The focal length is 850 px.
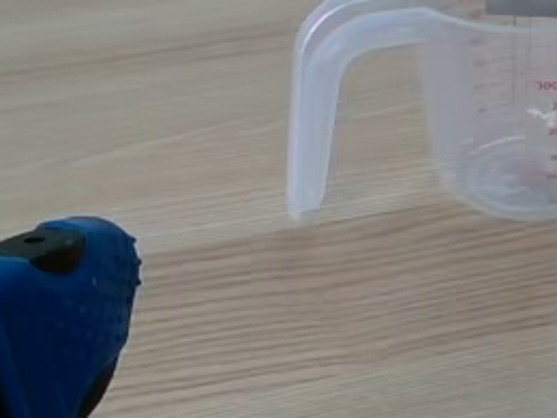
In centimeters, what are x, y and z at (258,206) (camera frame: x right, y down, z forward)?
(-0.8, -0.1, 35.4)

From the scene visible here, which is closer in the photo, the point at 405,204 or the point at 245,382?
the point at 245,382

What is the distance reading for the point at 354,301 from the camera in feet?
0.982

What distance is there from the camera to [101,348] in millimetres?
107

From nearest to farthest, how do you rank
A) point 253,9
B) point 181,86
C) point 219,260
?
point 219,260, point 181,86, point 253,9

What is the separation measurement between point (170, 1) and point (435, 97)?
0.286 metres

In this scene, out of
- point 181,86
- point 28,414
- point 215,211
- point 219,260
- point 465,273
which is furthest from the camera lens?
point 181,86

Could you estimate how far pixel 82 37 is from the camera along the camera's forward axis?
1.682ft

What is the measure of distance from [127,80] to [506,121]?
0.787 feet

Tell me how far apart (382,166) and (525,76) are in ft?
0.347

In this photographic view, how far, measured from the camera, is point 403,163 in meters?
0.365

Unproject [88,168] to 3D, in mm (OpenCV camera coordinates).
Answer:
(-84, -18, 395)

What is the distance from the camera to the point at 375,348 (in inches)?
10.98

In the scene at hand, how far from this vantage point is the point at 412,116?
396 mm

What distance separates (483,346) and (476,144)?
0.074 metres

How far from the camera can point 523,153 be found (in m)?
0.292

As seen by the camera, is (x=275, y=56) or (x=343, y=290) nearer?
(x=343, y=290)

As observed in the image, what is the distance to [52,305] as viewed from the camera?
0.098 m

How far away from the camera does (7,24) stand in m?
0.543

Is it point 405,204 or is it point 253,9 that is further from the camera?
point 253,9

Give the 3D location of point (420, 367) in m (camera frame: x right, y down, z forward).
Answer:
(0.046, 0.052, 0.269)

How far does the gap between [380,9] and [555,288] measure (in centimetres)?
11.6

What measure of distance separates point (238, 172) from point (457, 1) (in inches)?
4.66
